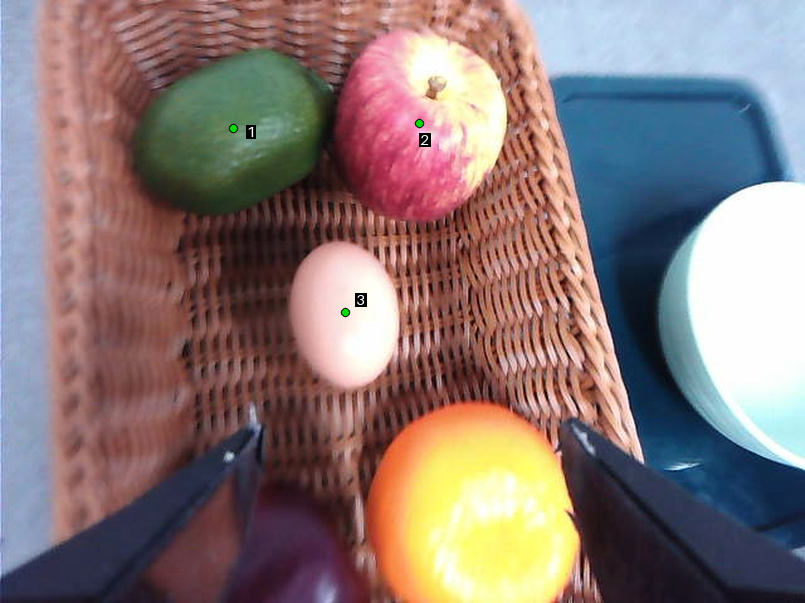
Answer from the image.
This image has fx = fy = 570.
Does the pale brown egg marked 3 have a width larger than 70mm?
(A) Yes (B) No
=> (B) No
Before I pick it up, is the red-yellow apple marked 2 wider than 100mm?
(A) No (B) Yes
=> (A) No
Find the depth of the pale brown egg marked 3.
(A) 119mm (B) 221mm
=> (B) 221mm
